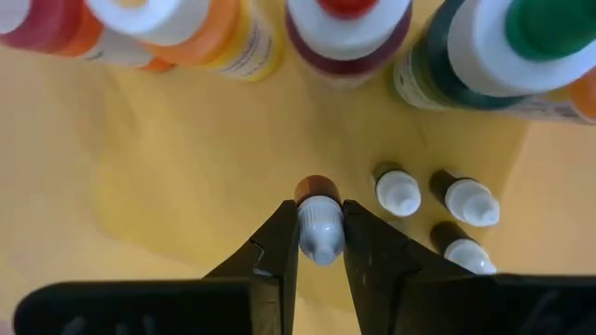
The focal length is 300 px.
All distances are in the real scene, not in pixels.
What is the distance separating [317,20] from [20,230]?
0.837 feet

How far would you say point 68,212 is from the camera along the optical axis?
0.200 meters

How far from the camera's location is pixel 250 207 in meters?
0.180

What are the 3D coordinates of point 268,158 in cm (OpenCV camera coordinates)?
(-1.6, -0.5, 17.3)

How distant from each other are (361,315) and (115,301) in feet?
0.235

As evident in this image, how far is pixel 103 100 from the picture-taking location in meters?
0.180

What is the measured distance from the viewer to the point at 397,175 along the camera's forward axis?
0.425 ft

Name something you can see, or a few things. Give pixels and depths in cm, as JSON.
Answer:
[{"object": "small food coloring bottle", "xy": [318, 228], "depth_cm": 9.5}]

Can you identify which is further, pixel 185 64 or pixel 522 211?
pixel 522 211

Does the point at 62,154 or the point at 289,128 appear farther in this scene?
the point at 62,154

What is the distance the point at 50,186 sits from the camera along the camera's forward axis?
19.8 centimetres

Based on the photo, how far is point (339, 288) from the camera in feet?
0.597

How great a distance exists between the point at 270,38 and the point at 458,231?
5.04 inches

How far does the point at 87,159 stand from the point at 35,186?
46mm

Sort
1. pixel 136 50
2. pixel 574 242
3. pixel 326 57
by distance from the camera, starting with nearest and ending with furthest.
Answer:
pixel 326 57
pixel 136 50
pixel 574 242

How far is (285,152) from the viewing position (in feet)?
0.559

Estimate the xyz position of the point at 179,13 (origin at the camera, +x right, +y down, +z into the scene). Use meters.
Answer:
(-0.028, -0.037, 0.072)

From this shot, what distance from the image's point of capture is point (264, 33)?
0.402 ft
